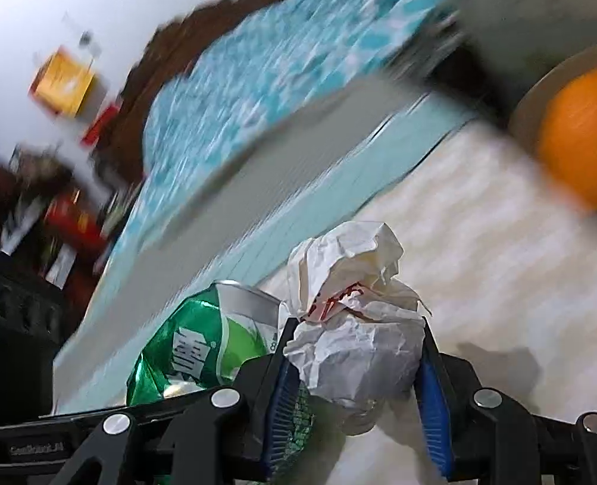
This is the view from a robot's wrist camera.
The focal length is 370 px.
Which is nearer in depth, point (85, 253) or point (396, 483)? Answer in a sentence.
Checking point (85, 253) against point (396, 483), the one with less depth is point (396, 483).
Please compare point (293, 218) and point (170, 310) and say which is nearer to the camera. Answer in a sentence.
Between point (293, 218) and point (170, 310), the lens is nearest to point (293, 218).
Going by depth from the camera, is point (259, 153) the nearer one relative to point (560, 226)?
No
